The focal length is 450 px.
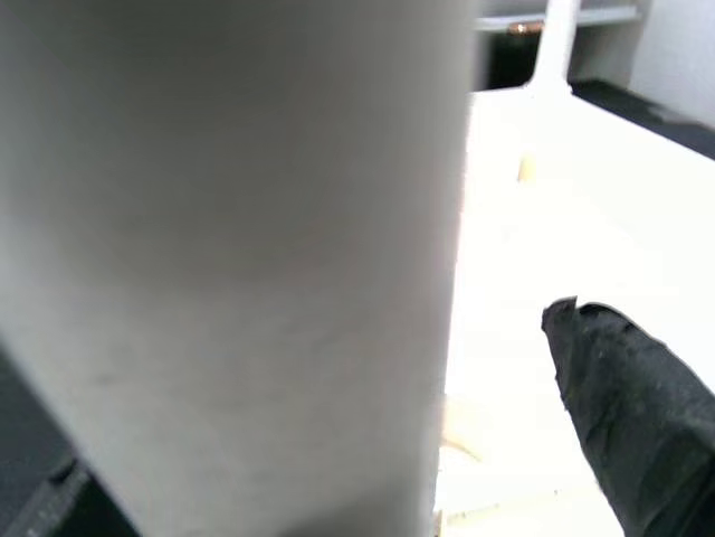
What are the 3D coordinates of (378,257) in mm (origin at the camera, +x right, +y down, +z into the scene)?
(2, -1, 44)

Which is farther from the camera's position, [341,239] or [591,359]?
[591,359]

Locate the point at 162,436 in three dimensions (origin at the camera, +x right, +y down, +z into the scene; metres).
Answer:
(-0.023, 0.020, 0.053)

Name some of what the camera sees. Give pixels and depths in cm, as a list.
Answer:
- leg (222, 256): 4.2 cm

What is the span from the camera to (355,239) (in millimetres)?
43

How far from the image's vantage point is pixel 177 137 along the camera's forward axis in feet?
0.119

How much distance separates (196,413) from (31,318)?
1.9cm

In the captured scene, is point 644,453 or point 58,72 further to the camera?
point 644,453

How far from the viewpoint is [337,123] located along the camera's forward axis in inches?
1.48

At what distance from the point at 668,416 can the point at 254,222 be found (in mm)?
63

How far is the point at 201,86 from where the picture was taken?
34 mm

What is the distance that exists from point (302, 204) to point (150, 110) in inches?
0.55

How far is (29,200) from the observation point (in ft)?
0.125

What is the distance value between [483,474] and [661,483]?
0.119 meters

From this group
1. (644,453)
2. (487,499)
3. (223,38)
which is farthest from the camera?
(487,499)

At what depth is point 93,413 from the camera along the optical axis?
0.052 metres

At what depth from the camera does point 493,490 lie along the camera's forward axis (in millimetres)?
165

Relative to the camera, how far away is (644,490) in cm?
6.4
